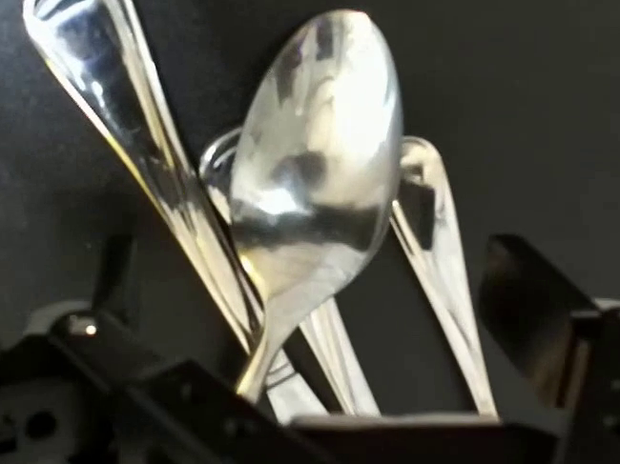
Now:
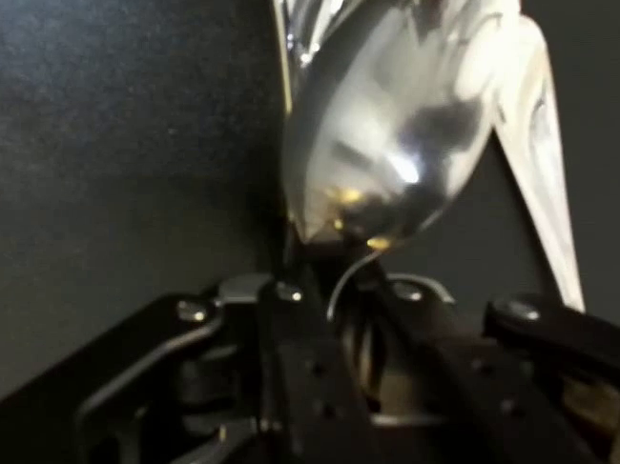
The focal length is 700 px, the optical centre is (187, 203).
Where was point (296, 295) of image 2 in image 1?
on the gripper
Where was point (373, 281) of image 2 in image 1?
on the gripper
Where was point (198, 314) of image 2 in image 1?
on the gripper
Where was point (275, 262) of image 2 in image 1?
on the gripper
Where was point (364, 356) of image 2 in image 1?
on the gripper
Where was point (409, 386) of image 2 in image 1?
on the gripper
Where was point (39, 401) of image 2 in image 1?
on the gripper
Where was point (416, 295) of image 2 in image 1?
on the gripper
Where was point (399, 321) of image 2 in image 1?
on the gripper
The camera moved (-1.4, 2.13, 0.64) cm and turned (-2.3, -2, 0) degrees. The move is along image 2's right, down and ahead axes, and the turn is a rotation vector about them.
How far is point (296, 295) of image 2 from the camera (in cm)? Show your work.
Same point in image 1: it moves with the camera, so can't triangulate
Depth ≈ 12.8 cm
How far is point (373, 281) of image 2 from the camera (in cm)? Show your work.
Same point in image 1: it moves with the camera, so can't triangulate
Depth ≈ 13.6 cm
